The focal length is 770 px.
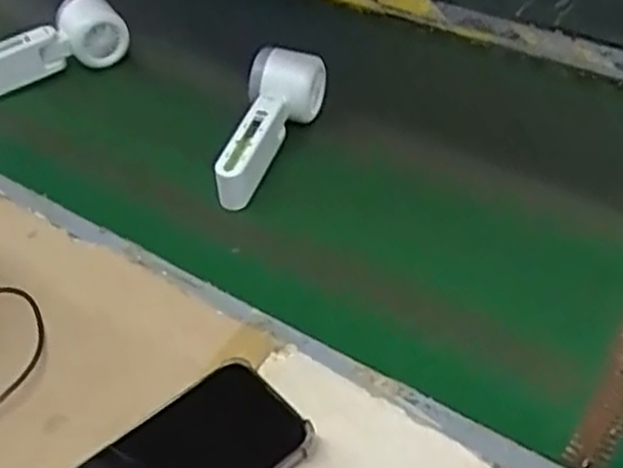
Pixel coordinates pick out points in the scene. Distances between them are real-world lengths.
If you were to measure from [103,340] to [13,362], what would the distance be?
5.8 centimetres

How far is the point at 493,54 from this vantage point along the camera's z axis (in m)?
0.785

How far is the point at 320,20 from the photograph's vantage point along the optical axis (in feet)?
2.651

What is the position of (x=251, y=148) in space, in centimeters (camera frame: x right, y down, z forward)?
(-4.7, -6.7, 61.0)

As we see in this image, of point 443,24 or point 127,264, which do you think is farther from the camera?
point 443,24

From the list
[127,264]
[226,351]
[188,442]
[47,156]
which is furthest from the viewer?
[47,156]

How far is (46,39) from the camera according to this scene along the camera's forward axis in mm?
762

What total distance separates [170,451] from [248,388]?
0.188 feet

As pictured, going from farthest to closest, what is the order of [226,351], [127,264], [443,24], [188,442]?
[443,24], [127,264], [226,351], [188,442]

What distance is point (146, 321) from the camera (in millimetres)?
514

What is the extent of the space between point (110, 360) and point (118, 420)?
0.171 ft

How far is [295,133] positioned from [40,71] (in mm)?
284

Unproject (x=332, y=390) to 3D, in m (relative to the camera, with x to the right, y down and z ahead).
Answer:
(0.013, 0.094, 0.465)

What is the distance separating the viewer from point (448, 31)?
83.7 cm

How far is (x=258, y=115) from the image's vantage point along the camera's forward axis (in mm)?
639

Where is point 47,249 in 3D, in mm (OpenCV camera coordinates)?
(-196, 12, 572)

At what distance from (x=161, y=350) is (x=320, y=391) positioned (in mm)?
106

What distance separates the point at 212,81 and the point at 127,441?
17.85 inches

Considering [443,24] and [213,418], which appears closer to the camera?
[213,418]

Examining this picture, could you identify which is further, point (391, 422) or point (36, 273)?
point (36, 273)

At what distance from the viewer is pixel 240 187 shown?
24.02 inches

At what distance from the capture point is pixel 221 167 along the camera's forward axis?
0.591 metres

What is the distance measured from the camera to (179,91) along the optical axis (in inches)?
31.20
